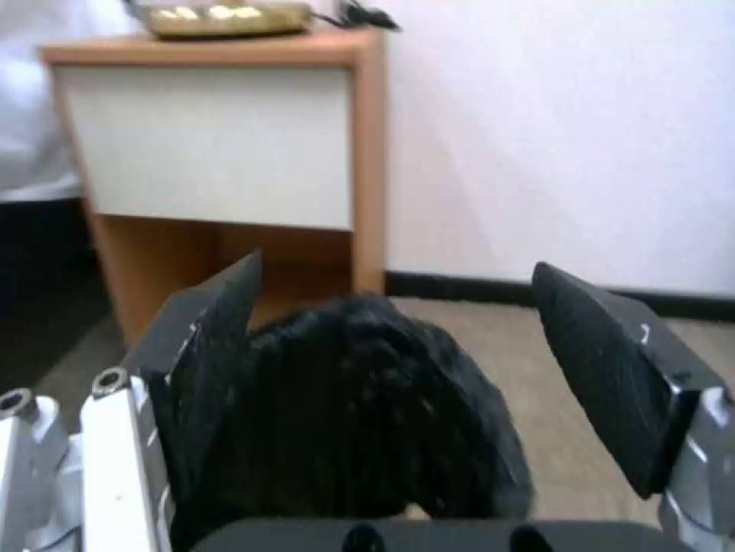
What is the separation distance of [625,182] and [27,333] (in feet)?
4.121

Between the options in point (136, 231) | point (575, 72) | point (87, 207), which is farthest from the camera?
point (575, 72)

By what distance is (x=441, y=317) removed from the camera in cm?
82.1

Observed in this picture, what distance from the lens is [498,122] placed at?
2.324 ft

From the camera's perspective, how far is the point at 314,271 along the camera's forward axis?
82.6 cm

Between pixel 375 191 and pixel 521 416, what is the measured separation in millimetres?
378

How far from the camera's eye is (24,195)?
0.497 meters

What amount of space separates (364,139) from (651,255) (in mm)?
676

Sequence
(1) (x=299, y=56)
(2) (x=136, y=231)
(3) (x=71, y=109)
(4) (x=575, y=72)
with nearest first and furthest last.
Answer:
(1) (x=299, y=56) → (3) (x=71, y=109) → (2) (x=136, y=231) → (4) (x=575, y=72)

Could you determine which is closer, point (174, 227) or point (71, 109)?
point (71, 109)

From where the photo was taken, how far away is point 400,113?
2.384ft

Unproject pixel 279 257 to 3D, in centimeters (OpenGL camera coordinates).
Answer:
(-19.9, 3.0, -86.3)

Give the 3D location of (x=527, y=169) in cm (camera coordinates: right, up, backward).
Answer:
(31.9, 15.6, -73.1)

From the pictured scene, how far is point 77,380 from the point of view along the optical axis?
69.4 cm

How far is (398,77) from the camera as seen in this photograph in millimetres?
704

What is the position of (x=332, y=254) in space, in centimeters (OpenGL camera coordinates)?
(-7.5, 3.3, -84.5)

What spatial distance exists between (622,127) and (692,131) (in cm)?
11.9

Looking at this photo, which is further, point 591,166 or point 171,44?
point 591,166

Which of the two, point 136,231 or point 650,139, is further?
point 650,139

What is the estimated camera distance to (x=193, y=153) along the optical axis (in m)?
0.456

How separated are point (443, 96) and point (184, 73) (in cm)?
46.2

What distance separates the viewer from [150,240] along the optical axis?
2.033 ft

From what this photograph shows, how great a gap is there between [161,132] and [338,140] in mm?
219
